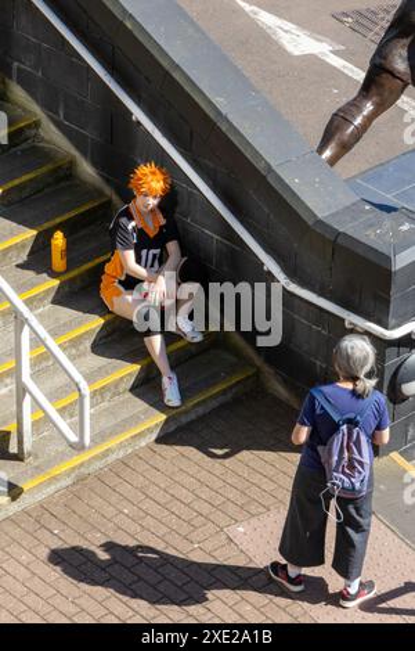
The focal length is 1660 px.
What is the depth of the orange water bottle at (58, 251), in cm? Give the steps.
Endpoints: (59, 229), (58, 273)
Real size ≈ 30.5 cm
Size in the image = √((59 − 58)² + (273 − 229)²) = 44 px
Distance = focal length × real size ÷ size in the image = 1660 × 30.5 ÷ 44 = 1150.7 cm
